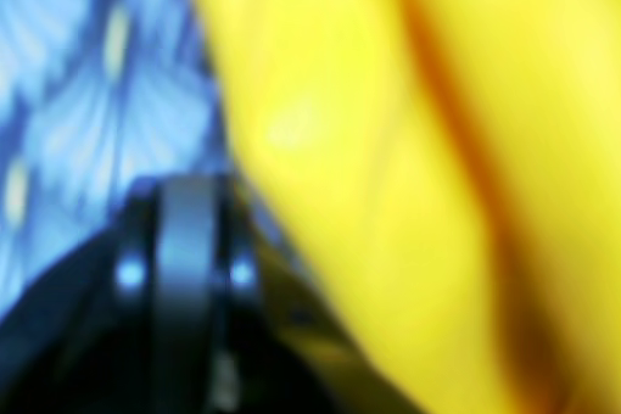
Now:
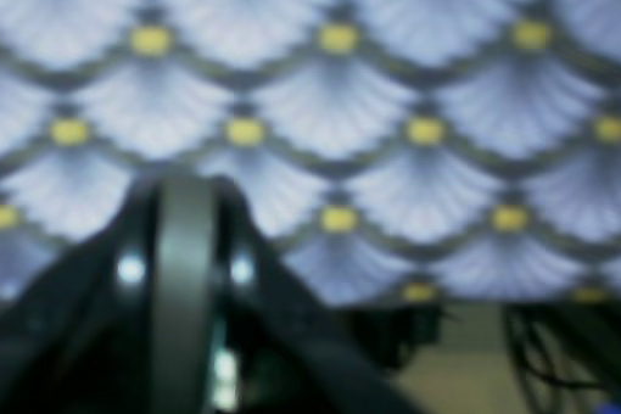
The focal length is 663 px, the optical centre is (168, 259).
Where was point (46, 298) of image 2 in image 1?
on the gripper
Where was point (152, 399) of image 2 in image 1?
on the gripper
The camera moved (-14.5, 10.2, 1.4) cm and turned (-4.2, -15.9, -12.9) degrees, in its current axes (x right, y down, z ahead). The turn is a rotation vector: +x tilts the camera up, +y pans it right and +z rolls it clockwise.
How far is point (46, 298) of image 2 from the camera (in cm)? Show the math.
Match in image 1: it moves with the camera, so can't triangulate
Depth by eye ~ 9.3 cm
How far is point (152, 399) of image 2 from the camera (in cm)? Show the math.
Match in image 1: it moves with the camera, so can't triangulate
Depth by eye ~ 10.3 cm
